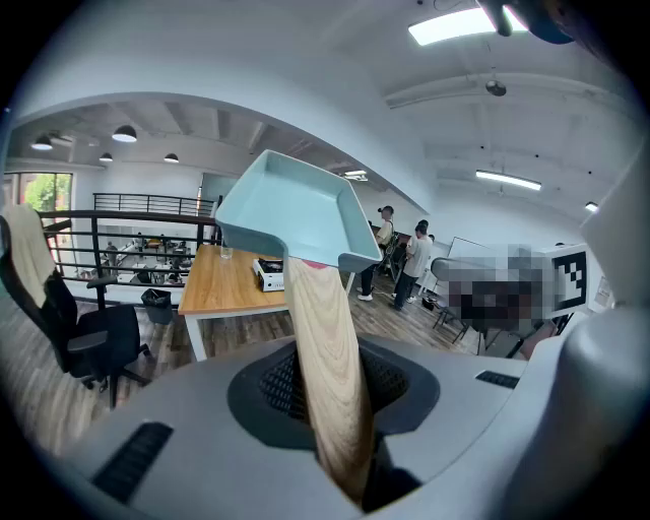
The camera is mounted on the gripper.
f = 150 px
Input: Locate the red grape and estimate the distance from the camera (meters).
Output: This photo doesn't show any red grape.
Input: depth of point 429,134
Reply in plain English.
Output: The camera is 2.110 m from point 429,134.
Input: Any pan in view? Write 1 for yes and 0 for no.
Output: 1
